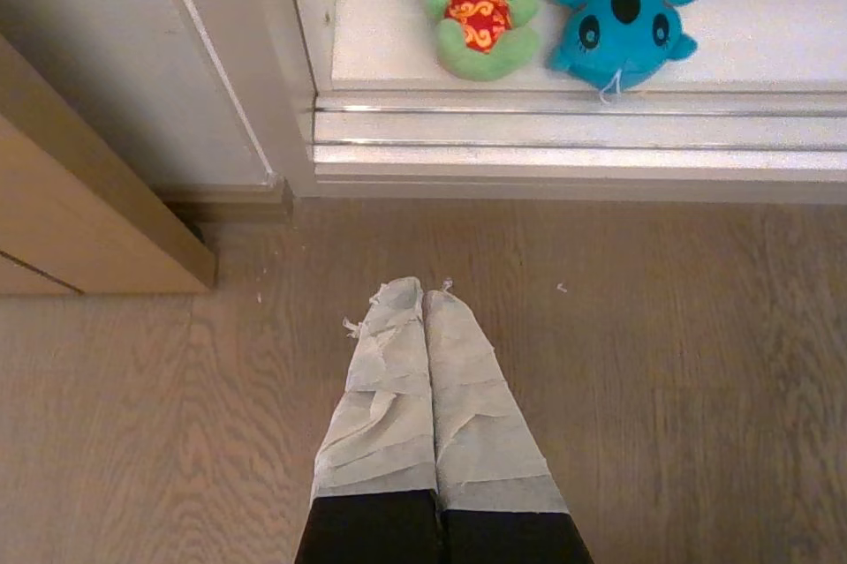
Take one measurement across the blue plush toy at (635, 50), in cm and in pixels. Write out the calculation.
True size ≈ 13.8 cm
Endpoints: (555, 50), (694, 50)
Size in pixels = 694 − 555 = 139 px
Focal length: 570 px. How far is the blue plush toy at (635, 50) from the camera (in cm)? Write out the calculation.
Depth = focal length × true size / size in pixels = 570 × 13.8 / 139 = 56.6 cm
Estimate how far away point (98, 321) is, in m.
0.705
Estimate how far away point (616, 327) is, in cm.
67.0
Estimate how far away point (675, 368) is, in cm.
65.7
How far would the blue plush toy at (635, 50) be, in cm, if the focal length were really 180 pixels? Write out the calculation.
Depth = focal length × true size / size in pixels = 180 × 13.8 / 139 = 17.9 cm
